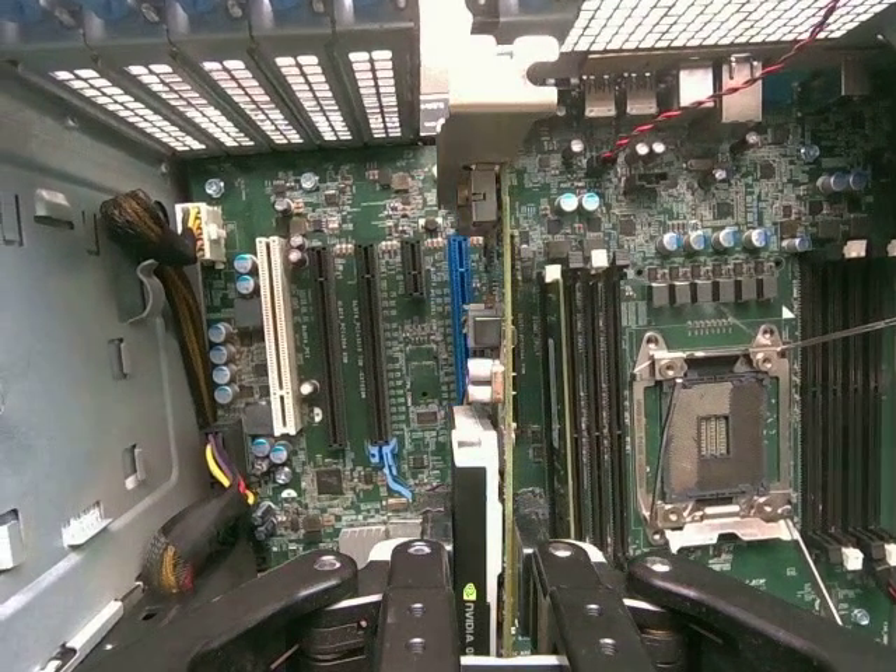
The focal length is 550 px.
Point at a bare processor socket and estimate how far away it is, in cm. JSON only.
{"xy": [714, 438], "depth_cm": 26.2}
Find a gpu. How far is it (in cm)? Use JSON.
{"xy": [475, 483], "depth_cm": 12.5}
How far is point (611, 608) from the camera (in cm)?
8.3
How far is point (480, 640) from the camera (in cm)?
12.1
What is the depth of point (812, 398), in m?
0.259
